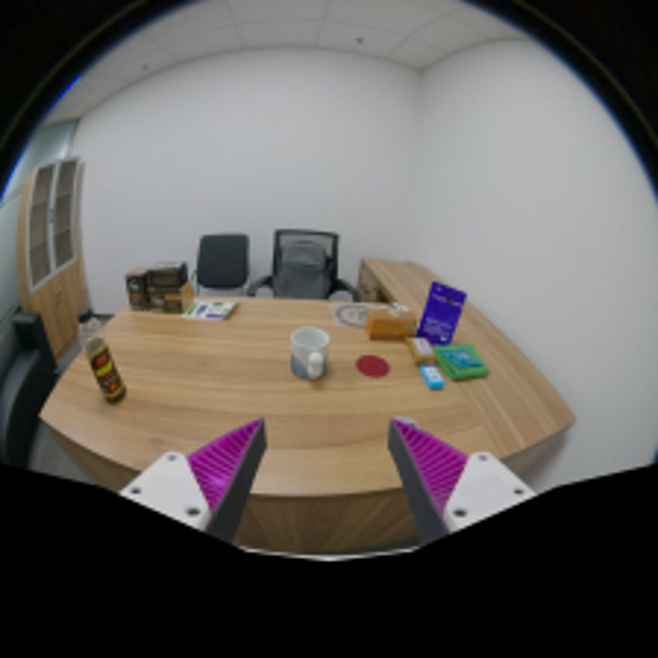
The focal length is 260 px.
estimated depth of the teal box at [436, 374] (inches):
24.8
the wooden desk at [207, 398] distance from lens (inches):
19.7
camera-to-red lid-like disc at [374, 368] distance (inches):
26.2
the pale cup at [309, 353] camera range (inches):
22.1
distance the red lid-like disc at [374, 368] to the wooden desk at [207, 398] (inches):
16.6
